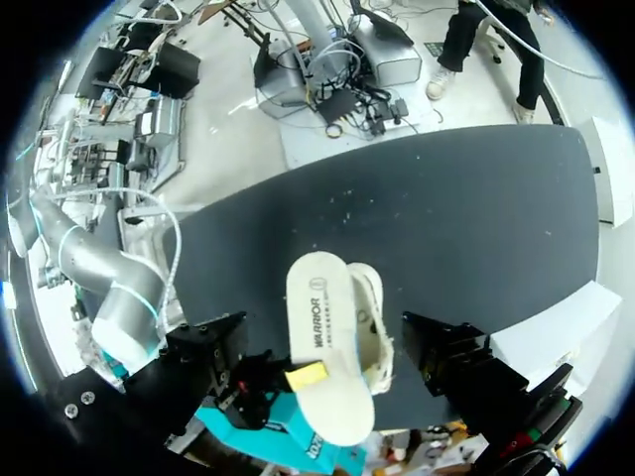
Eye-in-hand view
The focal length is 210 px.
(1) Tell me how far into the scene point (466, 121) sits, measured from the camera. Give it in millimeters.
Solution: Around 743 mm
(2) How far is point (236, 217) located from point (282, 157) in millimeters?
Solution: Around 831 mm
(3) How much distance separates the camera from point (282, 157) in millimeters?
Solution: Around 1090 mm
(4) I want to know how far point (176, 146) is from the camera. Give it in millimeters.
Solution: Around 1280 mm
(5) What distance is point (236, 217) from the camera at in millimeters?
Solution: Around 391 mm
(6) Is it point (393, 112) or point (184, 112) that's closer to the camera?
Solution: Point (393, 112)
